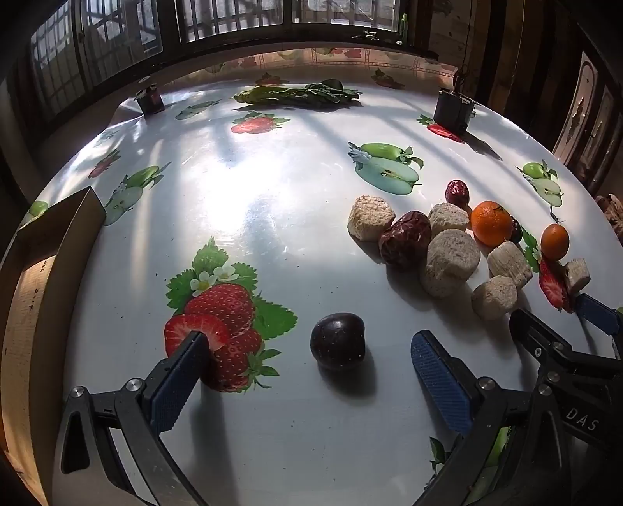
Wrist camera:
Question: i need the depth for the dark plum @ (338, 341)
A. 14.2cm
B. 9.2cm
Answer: B

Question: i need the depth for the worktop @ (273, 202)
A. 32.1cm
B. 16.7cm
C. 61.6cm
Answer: B

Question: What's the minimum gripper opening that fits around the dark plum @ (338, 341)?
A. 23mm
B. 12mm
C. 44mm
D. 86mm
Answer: A

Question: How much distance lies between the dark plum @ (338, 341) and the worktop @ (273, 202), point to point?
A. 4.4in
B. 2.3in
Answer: A

